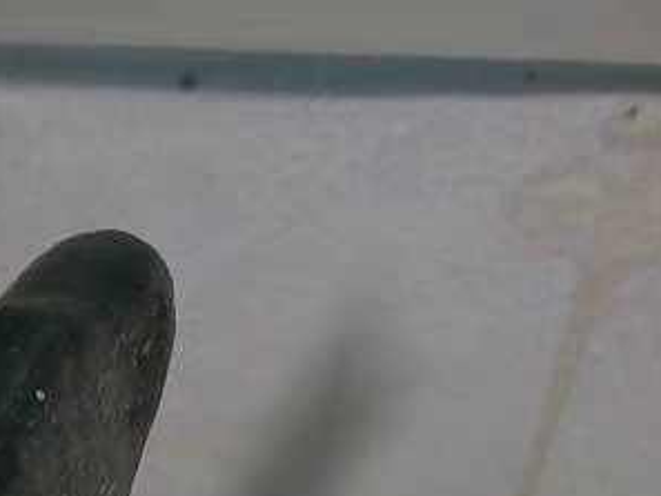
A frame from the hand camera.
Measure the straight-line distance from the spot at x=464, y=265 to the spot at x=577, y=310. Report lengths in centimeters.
4.9 cm
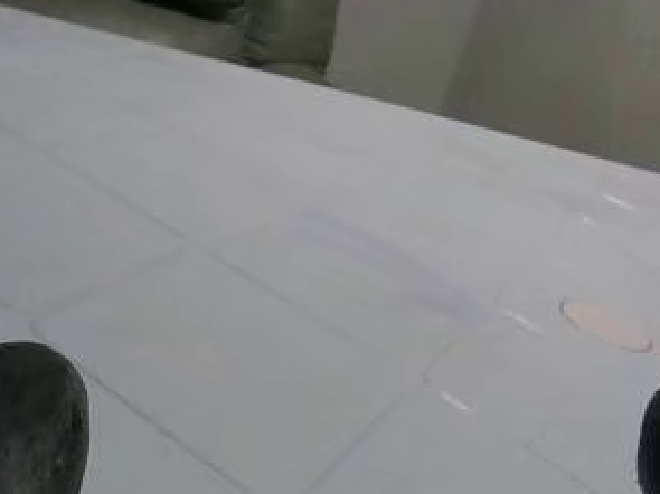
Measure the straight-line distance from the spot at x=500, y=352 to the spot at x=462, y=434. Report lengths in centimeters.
8.7 cm
